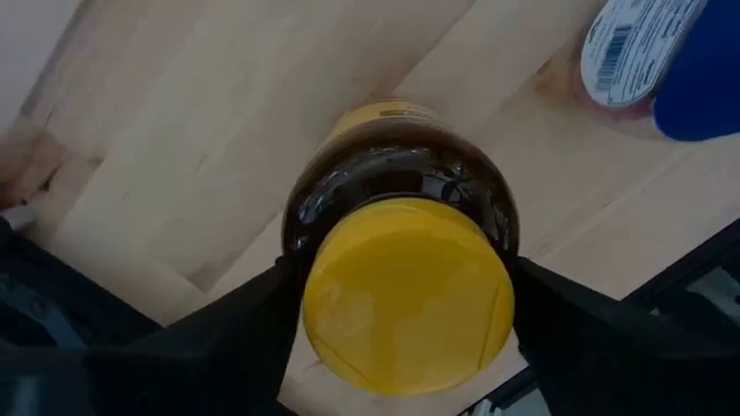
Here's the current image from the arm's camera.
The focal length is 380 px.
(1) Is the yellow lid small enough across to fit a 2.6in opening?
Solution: Yes
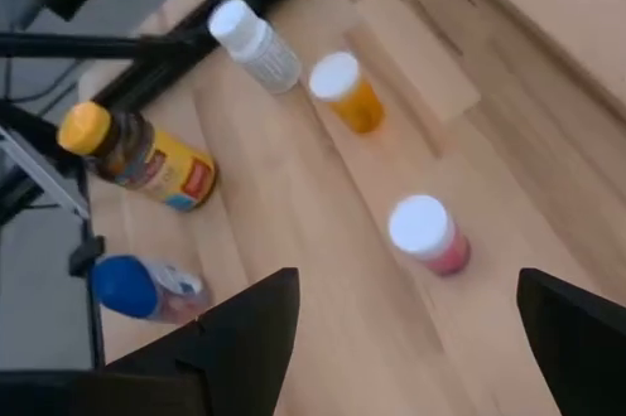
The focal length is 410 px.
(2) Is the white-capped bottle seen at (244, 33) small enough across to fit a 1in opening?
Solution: No
